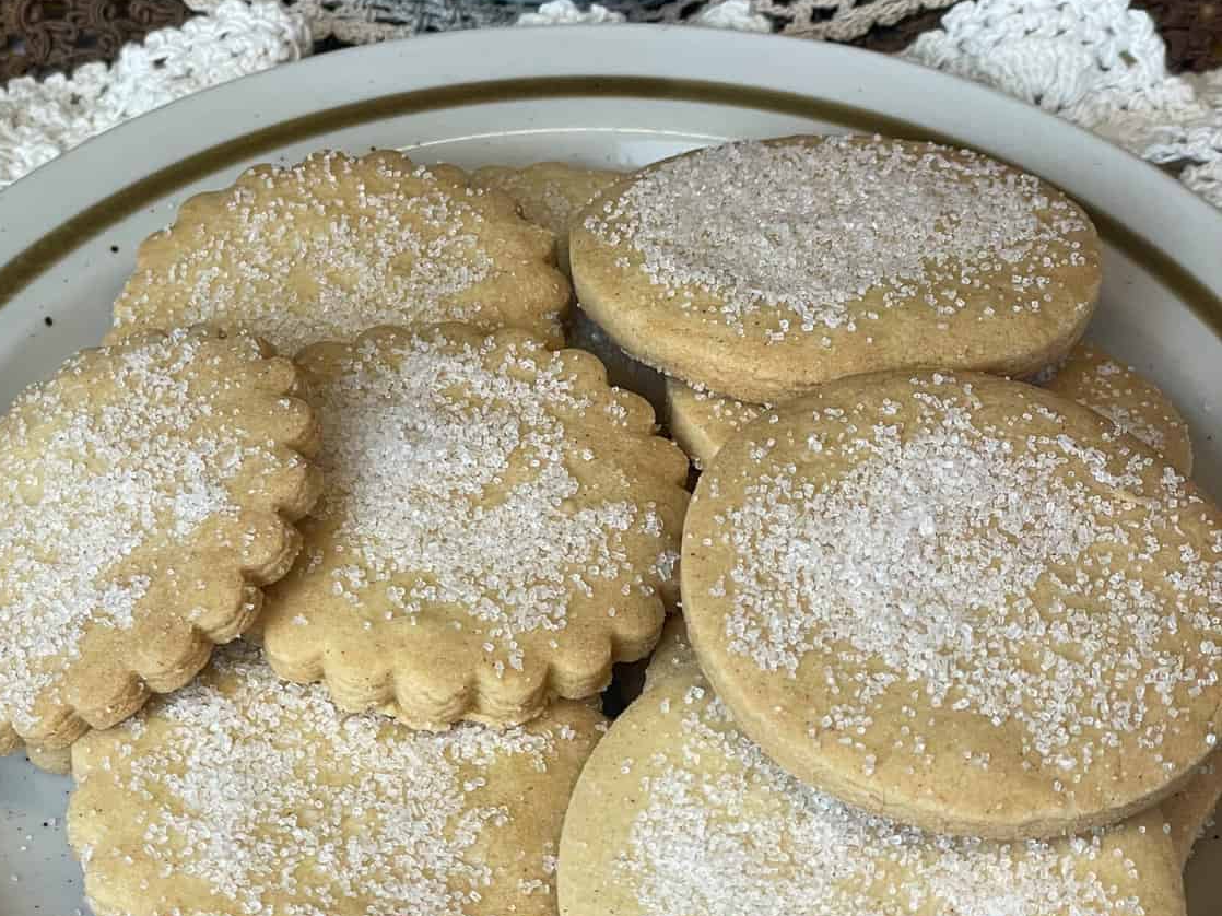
the spot at pixel (880, 632) depth from viewpoint	12.9 inches
sensor-to-fluted-edge biscuit at (321, 847) distance	13.4 inches
true distance the fluted-edge biscuit at (321, 847) to the spot at pixel (753, 501)	2.5 inches
distance from camera to the spot at pixel (879, 648)	12.9 inches
straight-line distance the spot at pixel (880, 632) to the spot at pixel (369, 857)	2.5 inches
viewer distance to the spot at pixel (369, 857)	13.4 inches
the spot at pixel (753, 501) depth (from camera)	13.4 inches
